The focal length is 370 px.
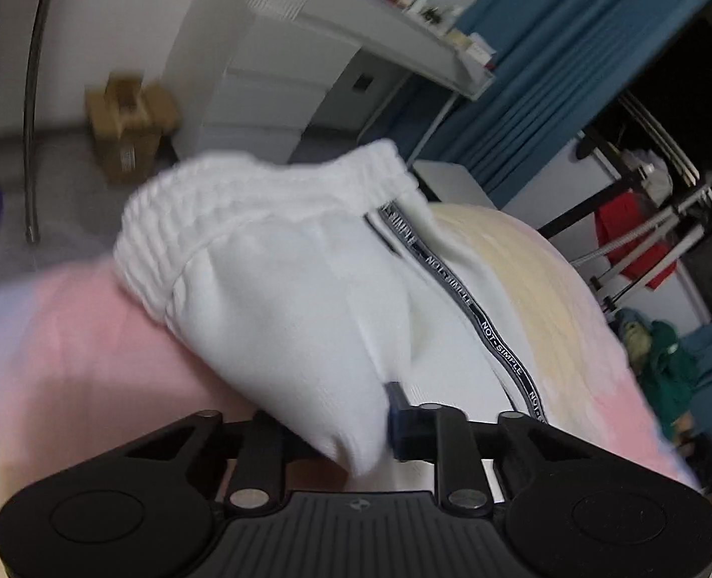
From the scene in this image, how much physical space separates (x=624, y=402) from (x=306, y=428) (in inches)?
23.08

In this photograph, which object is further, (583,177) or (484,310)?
(583,177)

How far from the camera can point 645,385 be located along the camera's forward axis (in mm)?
1120

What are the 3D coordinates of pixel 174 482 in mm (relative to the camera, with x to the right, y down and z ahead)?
(-36, 37, 60)

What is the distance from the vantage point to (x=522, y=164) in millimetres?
1748

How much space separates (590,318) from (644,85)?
213.3 centimetres

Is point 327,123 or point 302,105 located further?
point 327,123

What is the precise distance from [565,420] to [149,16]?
4.943 ft

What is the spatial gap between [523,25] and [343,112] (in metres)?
1.169

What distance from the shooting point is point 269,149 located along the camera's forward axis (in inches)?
48.11

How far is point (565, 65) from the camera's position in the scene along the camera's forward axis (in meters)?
1.522

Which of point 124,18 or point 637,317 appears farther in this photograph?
point 637,317

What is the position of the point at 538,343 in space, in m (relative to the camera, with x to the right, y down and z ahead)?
(0.206, 0.061, 0.387)

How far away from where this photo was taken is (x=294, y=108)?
3.658 ft

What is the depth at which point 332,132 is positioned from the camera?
2.017 m

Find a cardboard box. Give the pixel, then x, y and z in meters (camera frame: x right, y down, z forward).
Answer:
(129, 122), at (-0.689, -0.510, 0.909)

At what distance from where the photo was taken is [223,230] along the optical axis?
0.143 m

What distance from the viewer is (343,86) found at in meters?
1.719
